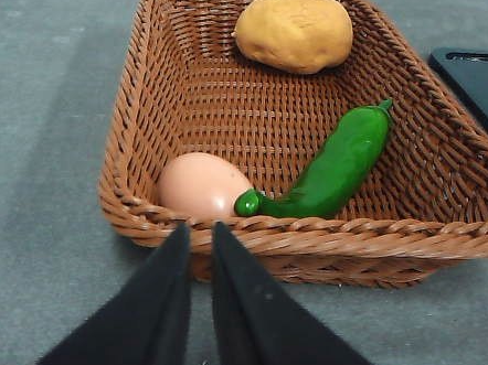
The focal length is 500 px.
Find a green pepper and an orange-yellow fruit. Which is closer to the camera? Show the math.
Green pepper: at (333, 164), depth ~ 27.9 cm
Orange-yellow fruit: at (293, 30), depth ~ 37.5 cm
Compare the depths: 27.9 < 37.5
Closer to the camera: green pepper
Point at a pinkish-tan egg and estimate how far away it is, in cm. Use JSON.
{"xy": [204, 186], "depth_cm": 24.0}
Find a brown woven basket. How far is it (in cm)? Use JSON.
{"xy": [172, 73], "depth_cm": 38.4}
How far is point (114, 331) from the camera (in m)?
0.076
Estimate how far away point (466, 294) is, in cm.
25.6
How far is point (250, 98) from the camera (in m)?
0.389
